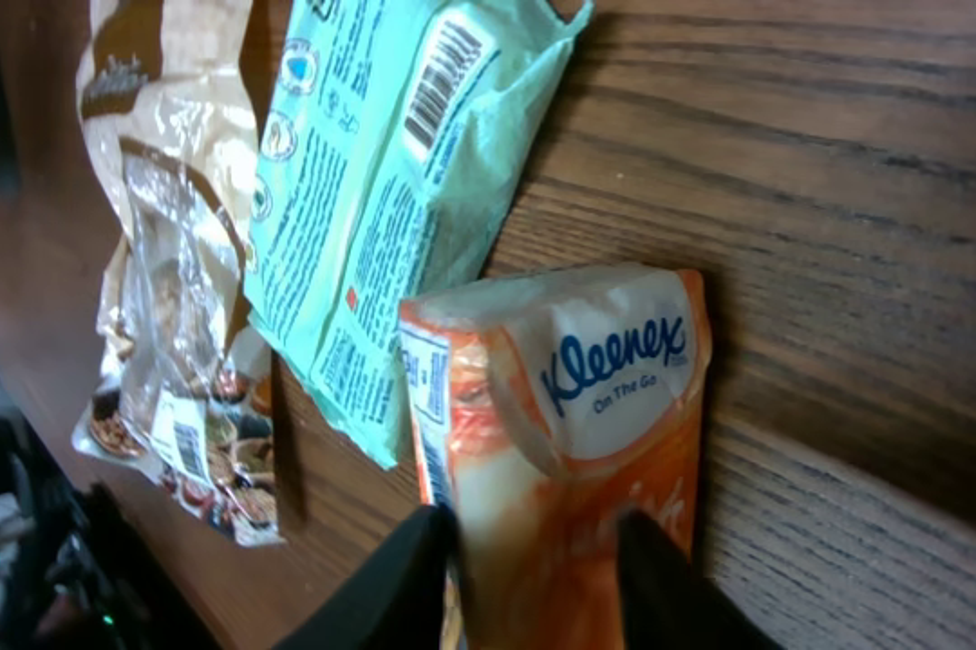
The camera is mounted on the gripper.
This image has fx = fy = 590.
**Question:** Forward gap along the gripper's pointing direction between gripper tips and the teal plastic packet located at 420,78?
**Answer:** That'd be 5.8 cm.

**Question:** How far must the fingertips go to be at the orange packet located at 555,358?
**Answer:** 3.2 cm away.

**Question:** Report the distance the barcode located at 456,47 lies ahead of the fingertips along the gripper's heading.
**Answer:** Roughly 5.3 cm.

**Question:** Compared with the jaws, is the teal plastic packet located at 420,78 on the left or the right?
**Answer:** Left, that's it.

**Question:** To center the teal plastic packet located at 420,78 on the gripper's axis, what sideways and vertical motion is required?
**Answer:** It's 2.4 cm left and 6.7 cm up in the gripper's frame.

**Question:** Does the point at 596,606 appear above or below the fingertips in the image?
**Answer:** The point at 596,606 appears below the fingertips in the image.

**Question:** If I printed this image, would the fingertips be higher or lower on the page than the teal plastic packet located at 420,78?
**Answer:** In the image, the fingertips appear lower than the teal plastic packet located at 420,78.

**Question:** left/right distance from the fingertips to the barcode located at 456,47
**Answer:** My estimate is 1.6 cm left.

